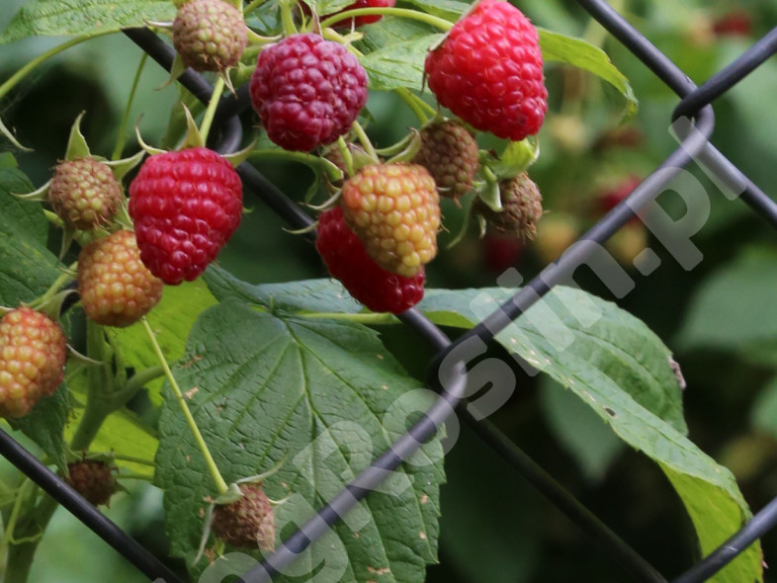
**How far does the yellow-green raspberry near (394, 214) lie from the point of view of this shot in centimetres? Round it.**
The range from the camera to the yellow-green raspberry near (394, 214) is 27 centimeters.

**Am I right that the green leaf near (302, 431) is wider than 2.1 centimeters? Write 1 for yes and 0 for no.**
1

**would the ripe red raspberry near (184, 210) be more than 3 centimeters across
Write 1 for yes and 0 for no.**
0

